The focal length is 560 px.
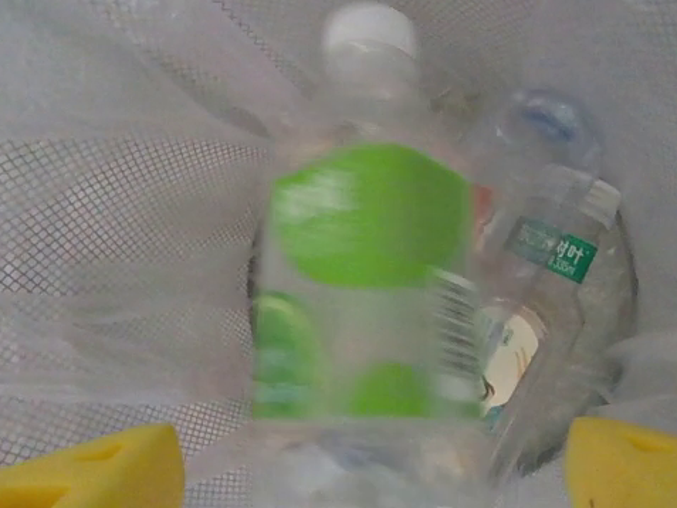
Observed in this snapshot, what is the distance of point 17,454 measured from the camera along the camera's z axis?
0.20 meters

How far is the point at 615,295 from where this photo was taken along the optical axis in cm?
28.4

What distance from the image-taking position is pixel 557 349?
0.29m

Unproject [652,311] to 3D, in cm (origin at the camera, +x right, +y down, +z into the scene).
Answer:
(16.2, 3.0, 27.8)

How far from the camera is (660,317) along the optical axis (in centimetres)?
27.4

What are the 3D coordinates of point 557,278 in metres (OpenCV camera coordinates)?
(0.113, 0.013, 0.280)

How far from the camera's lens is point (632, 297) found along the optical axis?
28.3 centimetres

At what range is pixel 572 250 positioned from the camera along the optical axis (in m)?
0.28

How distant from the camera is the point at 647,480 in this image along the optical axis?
68 mm

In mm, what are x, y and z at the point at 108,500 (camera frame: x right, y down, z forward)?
(-29, 31, 72)

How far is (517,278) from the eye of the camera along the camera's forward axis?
0.28m

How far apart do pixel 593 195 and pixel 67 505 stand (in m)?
0.27

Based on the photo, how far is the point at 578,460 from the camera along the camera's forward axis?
0.09 meters
